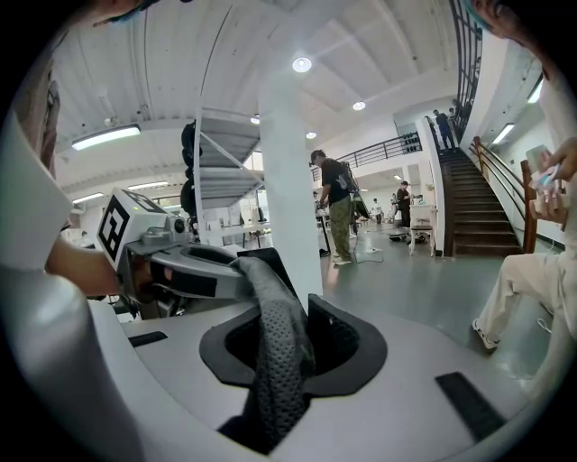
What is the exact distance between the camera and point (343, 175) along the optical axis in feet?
5.28

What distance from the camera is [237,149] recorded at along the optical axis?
1.24m

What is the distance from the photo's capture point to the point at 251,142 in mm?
1159

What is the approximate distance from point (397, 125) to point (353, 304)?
273.64 inches

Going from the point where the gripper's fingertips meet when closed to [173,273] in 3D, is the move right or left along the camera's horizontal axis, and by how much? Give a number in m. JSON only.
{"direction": "left", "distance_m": 0.098}

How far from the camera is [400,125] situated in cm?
400.1

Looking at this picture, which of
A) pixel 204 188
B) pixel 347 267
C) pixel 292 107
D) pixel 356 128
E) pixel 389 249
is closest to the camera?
pixel 292 107

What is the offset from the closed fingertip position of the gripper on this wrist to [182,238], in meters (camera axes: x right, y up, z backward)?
(-0.139, 0.042, -0.042)

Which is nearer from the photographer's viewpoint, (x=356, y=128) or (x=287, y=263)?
(x=287, y=263)

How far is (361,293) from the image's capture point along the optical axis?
3.661ft

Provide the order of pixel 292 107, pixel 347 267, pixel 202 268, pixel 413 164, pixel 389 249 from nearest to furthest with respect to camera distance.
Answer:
pixel 202 268, pixel 292 107, pixel 347 267, pixel 389 249, pixel 413 164

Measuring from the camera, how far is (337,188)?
164.6 centimetres

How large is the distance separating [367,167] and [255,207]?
5.29 m

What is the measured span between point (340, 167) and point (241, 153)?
1214 millimetres

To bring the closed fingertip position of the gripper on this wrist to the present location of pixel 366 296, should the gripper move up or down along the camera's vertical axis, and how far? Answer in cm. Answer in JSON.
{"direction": "down", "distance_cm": 53.9}

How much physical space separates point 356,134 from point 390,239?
5.49 m

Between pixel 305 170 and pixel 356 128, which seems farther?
pixel 356 128

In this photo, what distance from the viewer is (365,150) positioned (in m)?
5.22

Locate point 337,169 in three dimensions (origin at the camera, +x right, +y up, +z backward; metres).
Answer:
(0.556, 0.778, -1.613)

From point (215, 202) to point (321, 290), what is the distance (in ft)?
5.83

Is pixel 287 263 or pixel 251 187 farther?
pixel 251 187

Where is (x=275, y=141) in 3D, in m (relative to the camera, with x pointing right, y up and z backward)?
(-0.114, 0.544, -0.744)

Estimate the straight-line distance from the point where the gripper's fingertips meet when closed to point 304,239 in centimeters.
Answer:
76.7

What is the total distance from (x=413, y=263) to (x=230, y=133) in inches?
97.58

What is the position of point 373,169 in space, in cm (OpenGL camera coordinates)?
(340.4, 260.6, -507.0)

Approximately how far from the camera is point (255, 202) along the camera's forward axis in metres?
6.19

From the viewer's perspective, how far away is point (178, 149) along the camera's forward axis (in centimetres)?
217.5
